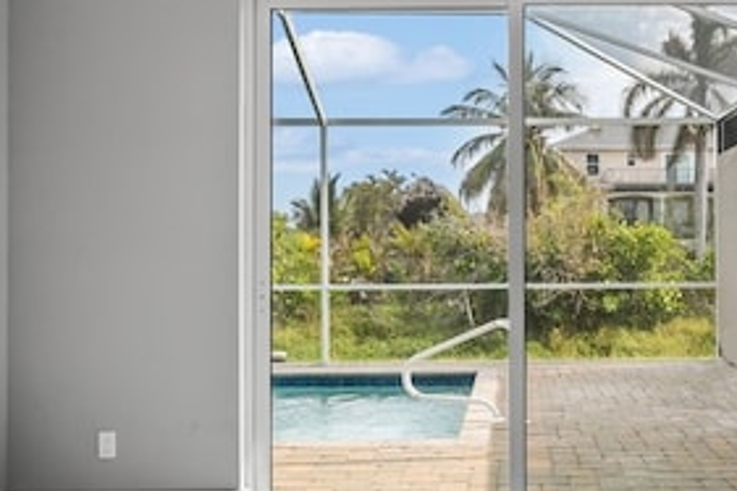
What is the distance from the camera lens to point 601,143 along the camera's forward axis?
4025 millimetres

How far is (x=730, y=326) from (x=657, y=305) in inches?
12.5

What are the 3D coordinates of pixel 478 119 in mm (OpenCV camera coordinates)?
(466, -529, 4148)

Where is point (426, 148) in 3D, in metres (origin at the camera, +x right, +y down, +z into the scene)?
(0.25, -0.41, 4.19)

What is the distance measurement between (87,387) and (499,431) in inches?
65.5

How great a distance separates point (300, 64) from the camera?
4.27m

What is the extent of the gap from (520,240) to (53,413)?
199cm

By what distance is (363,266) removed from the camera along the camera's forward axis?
13.9ft

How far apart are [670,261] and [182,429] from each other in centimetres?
209

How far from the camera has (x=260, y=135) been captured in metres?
4.24

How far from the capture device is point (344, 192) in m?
4.24

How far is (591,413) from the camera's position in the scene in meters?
4.05

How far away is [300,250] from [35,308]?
1.06 metres

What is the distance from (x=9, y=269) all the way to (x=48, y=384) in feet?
1.59

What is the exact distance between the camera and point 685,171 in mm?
3947

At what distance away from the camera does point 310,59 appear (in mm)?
4261

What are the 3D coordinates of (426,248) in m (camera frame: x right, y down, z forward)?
(0.25, 0.01, 4.18)

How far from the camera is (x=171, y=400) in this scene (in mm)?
4139
